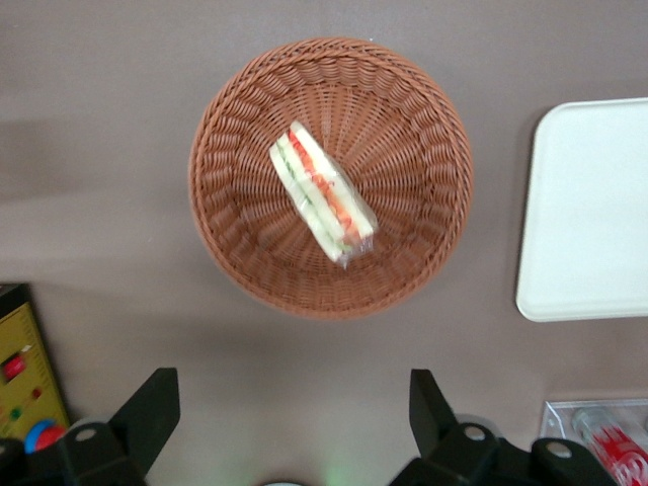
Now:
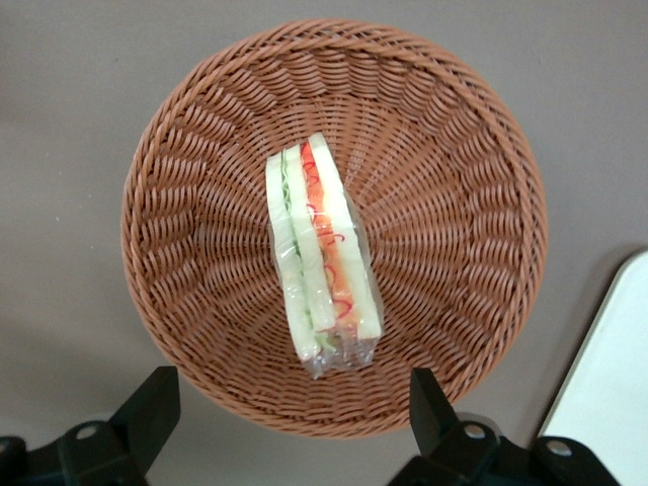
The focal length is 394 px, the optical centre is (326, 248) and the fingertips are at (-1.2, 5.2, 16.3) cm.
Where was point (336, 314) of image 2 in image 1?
[344, 229]
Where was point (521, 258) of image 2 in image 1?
[454, 153]
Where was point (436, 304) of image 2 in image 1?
[416, 202]
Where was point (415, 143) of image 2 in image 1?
[360, 100]
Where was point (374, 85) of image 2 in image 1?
[319, 74]
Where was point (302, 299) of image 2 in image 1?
[321, 228]
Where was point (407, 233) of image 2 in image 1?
[377, 162]
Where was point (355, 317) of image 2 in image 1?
[355, 226]
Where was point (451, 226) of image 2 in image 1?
[405, 146]
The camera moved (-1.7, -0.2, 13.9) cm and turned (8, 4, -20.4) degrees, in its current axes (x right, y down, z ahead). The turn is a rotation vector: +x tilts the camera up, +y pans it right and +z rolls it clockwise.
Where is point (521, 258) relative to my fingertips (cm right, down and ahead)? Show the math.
In image 1: (454, 153)
Lens distortion: small
With the camera's turn undone = (454, 153) rotated by (-8, -4, 20.4) degrees = (437, 254)
Parallax in x = 437 - 521 = -84 px
Pixels from centre = 437 - 326 = 111 px
Depth = (focal length · move right - pixels from centre · move ahead) / parallax = (394 · (-1.7) - 111 · 13.9) / (-84) = (-669.8 - 1542.9) / (-84) = -2212.7 / (-84) = 26.3 cm
Right of the camera = (x - centre x) · depth / focal length = (521 - 326) · 26.3 / 394 = 13.0 cm
Down from the camera = (y - centre y) · depth / focal length = (258 - 248) · 26.3 / 394 = 0.7 cm
Offset = (right, down, depth) - fingertips = (13.0, 0.7, 26.3) - (-1.2, 5.2, 16.3) = (14.2, -4.5, 10.0) cm
Between the fingers? no
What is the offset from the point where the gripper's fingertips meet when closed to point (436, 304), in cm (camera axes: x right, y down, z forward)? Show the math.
In image 1: (416, 202)
Lens distortion: small
With the camera's turn undone = (416, 202) rotated by (-8, -4, 20.4) degrees = (388, 285)
Parallax in x = 388 - 436 = -48 px
Pixels from centre = 388 - 326 = 62 px
Depth = (focal length · move right - pixels from centre · move ahead) / parallax = (394 · (-1.7) - 62 · 13.9) / (-48) = (-669.8 - 861.8) / (-48) = -1531.6 / (-48) = 31.9 cm
Right of the camera = (x - centre x) · depth / focal length = (436 - 326) · 31.9 / 394 = 8.9 cm
Down from the camera = (y - centre y) · depth / focal length = (304 - 248) · 31.9 / 394 = 4.5 cm
Offset = (right, down, depth) - fingertips = (8.9, 4.5, 31.9) - (-1.2, 5.2, 16.3) = (10.1, -0.7, 15.6) cm
Between the fingers? no
